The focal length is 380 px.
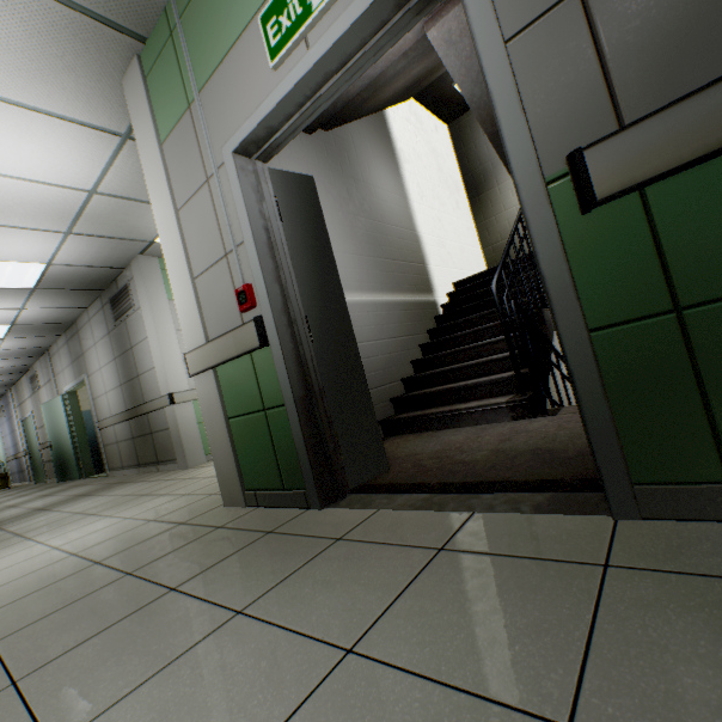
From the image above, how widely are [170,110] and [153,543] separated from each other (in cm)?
282

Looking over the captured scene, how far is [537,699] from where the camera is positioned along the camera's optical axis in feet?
2.30

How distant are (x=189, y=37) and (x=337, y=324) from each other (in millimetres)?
1984

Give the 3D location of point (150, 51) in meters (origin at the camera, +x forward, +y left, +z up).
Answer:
(2.65, 1.47, 2.15)

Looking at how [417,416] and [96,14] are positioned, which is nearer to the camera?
[96,14]

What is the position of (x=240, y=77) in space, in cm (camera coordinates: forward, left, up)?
(211, 67, 157)

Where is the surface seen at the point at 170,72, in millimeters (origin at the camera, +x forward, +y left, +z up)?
(2529, 1268, 1917)

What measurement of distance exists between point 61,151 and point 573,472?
466 centimetres

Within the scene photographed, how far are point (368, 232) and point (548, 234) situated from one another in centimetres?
360

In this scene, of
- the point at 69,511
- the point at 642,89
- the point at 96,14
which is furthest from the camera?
the point at 69,511

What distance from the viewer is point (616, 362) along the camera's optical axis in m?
1.21

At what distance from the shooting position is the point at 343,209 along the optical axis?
434 cm

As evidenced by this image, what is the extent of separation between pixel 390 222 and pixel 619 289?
4.24 metres

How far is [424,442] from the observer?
3.15m

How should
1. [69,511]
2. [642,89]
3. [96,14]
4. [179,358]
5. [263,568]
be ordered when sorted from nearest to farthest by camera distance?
[642,89], [263,568], [96,14], [69,511], [179,358]

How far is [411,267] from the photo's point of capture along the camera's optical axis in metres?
5.25

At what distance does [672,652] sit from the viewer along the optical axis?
727mm

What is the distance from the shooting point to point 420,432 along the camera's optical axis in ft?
12.1

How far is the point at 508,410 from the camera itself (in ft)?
10.3

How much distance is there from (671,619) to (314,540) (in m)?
1.26

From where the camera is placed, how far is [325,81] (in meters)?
1.87

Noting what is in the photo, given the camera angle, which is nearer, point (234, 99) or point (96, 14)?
point (234, 99)

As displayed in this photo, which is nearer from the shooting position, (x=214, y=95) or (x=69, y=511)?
(x=214, y=95)
